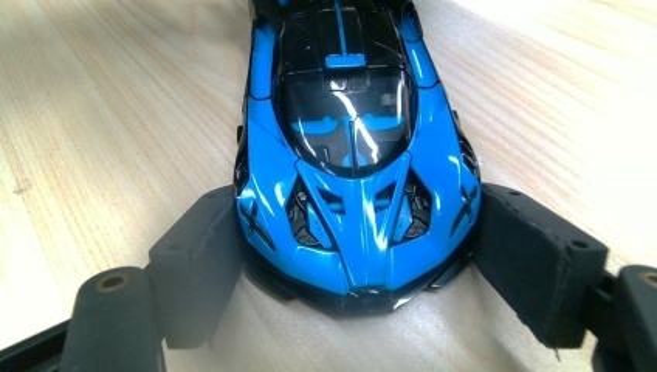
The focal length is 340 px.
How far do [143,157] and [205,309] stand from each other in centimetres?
7.9

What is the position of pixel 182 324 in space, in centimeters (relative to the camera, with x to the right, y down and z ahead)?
(-2.8, 2.7, 6.5)

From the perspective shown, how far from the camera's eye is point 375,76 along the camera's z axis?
89 mm

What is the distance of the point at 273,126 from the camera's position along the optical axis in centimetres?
10.0

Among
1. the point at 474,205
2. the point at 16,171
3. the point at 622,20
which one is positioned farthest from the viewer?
the point at 622,20

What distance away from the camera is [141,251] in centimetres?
10.5

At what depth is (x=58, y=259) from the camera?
10.5cm

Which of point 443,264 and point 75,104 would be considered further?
point 75,104

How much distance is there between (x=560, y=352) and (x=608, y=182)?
0.064 m

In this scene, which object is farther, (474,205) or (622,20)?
(622,20)

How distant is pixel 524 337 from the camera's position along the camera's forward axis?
0.092 metres

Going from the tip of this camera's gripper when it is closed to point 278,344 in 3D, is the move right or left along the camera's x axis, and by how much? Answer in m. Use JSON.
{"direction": "left", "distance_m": 0.022}

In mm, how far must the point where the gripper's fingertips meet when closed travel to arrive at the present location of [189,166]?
61

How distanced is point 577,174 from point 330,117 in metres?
0.090

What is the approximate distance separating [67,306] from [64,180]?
47 mm

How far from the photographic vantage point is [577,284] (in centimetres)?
6.1

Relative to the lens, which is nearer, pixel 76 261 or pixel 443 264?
pixel 443 264

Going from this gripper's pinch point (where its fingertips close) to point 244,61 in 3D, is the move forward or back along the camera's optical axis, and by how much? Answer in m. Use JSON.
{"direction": "forward", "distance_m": 0.036}

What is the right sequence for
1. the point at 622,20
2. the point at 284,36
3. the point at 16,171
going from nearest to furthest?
the point at 284,36
the point at 16,171
the point at 622,20

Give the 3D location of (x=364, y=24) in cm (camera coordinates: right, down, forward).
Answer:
(1.0, -4.5, 9.4)

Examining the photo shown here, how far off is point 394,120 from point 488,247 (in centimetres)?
4.2

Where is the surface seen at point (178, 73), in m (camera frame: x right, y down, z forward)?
(-0.065, -0.049, 0.146)

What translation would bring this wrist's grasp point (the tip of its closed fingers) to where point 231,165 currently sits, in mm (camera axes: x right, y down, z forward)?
(-43, -14, 9)

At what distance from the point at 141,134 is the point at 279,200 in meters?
0.074

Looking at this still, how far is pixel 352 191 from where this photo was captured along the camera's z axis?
0.090 m

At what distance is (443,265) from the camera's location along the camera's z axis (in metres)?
0.084

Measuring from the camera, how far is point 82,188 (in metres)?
0.118
